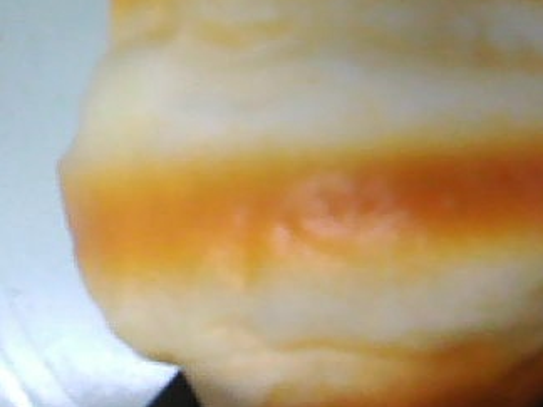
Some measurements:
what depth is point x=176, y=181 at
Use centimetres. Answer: I'd say 8.6cm.
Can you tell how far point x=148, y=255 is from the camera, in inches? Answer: Maybe 3.5in.
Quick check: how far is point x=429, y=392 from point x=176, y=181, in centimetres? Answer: approx 3.4cm
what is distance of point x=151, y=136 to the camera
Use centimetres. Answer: 8.9cm or so.
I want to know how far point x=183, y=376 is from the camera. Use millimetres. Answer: 104mm from the camera.
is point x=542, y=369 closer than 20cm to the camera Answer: Yes.
